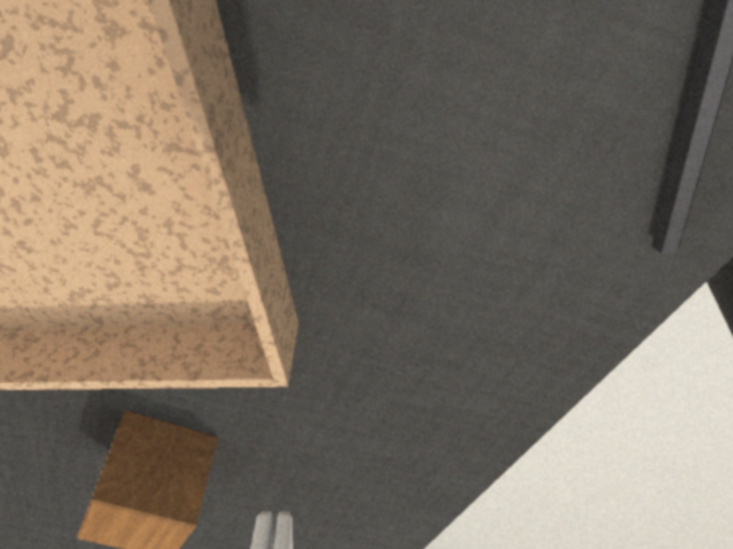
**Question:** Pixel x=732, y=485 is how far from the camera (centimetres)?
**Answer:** 180.6

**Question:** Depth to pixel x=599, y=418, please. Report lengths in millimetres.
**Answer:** 1602

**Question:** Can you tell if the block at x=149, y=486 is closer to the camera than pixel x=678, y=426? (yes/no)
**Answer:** Yes.

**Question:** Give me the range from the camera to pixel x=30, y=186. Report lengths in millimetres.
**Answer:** 156

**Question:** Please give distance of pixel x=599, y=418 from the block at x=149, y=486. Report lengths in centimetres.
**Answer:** 156.6

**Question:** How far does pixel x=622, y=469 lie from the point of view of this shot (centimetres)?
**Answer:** 177.4

